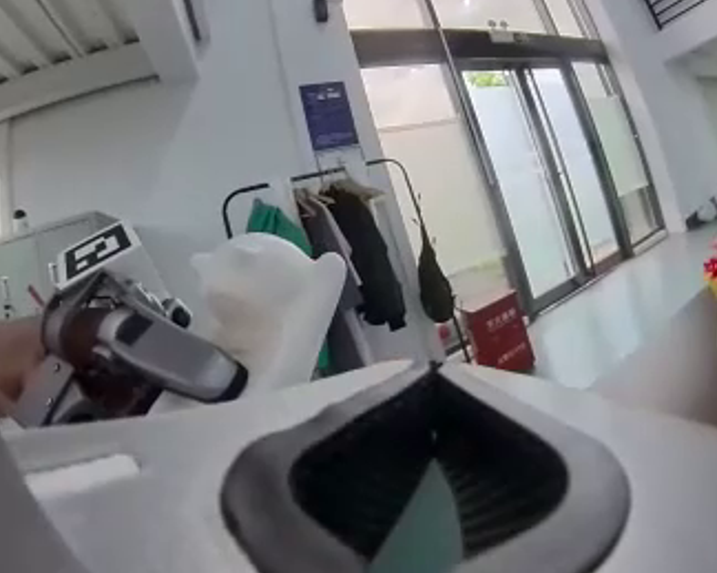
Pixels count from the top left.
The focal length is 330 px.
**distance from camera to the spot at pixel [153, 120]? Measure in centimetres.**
163.3

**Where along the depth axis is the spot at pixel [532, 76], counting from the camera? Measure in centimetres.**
242.6

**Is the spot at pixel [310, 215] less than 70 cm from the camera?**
No.

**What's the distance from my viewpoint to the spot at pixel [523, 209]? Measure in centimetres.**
250.9

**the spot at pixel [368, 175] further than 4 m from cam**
No.

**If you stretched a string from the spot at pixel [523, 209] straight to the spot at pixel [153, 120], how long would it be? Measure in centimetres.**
268.5

